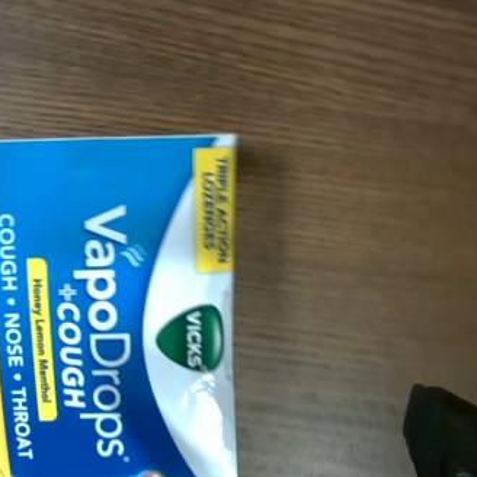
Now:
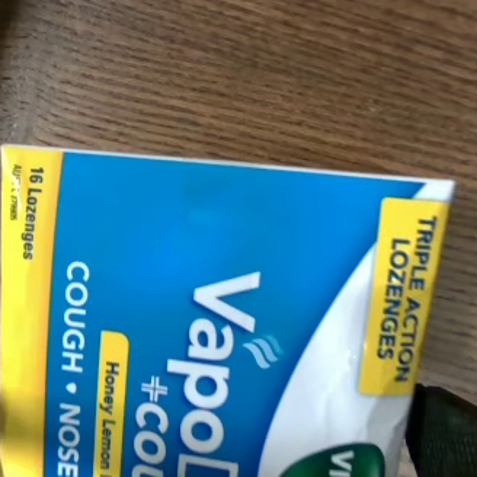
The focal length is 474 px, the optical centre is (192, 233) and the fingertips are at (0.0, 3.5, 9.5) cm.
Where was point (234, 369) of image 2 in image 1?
[117, 270]
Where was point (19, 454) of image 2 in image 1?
out of view
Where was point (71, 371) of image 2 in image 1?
[10, 290]
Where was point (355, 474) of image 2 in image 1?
[204, 326]
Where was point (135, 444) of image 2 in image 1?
[60, 333]
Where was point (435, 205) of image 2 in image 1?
[225, 149]
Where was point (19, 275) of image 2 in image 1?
out of view
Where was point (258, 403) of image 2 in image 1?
[136, 290]
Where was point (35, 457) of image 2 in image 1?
out of view
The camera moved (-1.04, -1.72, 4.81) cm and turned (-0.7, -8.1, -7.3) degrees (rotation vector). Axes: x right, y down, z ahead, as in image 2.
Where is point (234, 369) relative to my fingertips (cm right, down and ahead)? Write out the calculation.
Match in image 1: (117, 270)
Lens distortion: small
With the camera's turn undone = (117, 270) rotated by (0.7, 8.1, 7.3) degrees = (181, 258)
Parallax in y = 258 - 369 = -111 px
Pixels from centre = 258 - 233 = 25 px
Depth = (focal length * move down - pixels from centre * move ahead) / parallax = (474 * (-1.72) - 25 * 4.81) / (-111) = (-815.28 - 120.25) / (-111) = -935.53 / (-111) = 8.4 cm
Right of the camera = (x - centre x) * depth / focal length = (234 - 192) * 8.4 / 474 = 0.7 cm
Down from the camera = (y - centre y) * depth / focal length = (369 - 233) * 8.4 / 474 = 2.4 cm
Offset = (right, down, depth) - fingertips = (0.7, 2.4, 8.4) - (0.0, 3.5, 9.5) = (0.7, -1.1, -1.1) cm
Between the fingers? maybe
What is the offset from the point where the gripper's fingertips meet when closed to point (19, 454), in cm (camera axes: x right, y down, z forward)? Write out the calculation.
Match in image 1: out of view, so can't triangulate
Depth by eye ~ 9.3 cm
Right of the camera = (x - centre x) * depth / focal length = (19 - 192) * 9.3 / 474 = -3.4 cm
Down from the camera = (y - centre y) * depth / focal length = (454 - 233) * 9.3 / 474 = 4.3 cm
Offset = (right, down, depth) - fingertips = (-3.4, 4.3, 9.3) - (0.0, 3.5, 9.5) = (-3.4, 0.8, -0.2) cm
Between the fingers? maybe
